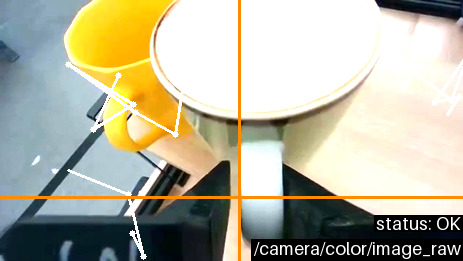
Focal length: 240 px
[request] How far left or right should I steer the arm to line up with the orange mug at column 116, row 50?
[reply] 3.8 in to the left.
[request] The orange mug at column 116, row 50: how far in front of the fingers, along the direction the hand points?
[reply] 3.3 in.
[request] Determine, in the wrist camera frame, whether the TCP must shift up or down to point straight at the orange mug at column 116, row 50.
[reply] Up.
